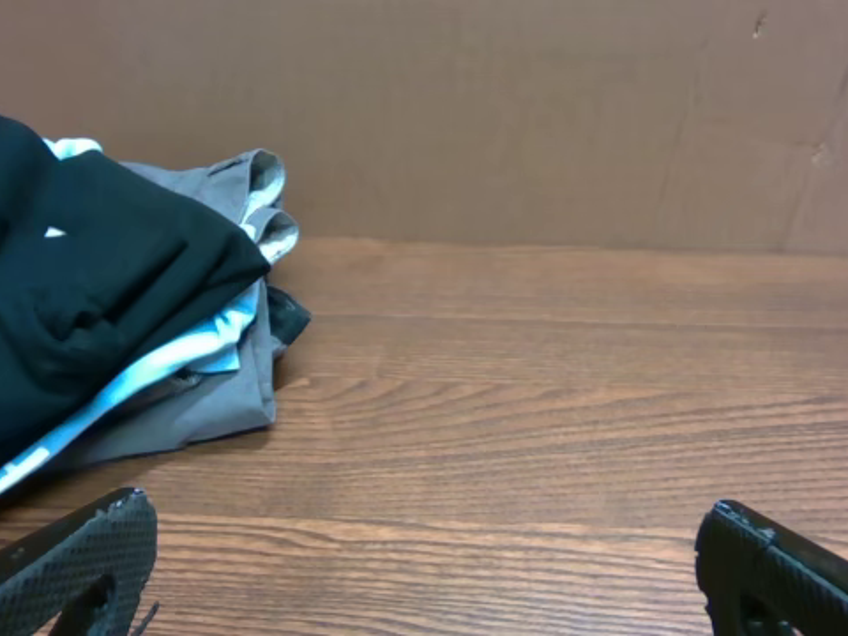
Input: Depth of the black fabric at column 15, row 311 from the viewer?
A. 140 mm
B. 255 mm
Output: B. 255 mm
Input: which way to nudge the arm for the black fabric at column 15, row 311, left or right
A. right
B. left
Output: B. left
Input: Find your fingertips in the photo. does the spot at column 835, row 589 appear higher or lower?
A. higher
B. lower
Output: B. lower
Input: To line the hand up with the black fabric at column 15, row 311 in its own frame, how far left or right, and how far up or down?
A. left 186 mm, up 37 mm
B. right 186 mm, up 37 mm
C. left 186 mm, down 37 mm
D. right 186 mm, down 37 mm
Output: C. left 186 mm, down 37 mm
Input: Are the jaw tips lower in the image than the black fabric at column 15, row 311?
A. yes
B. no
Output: A. yes
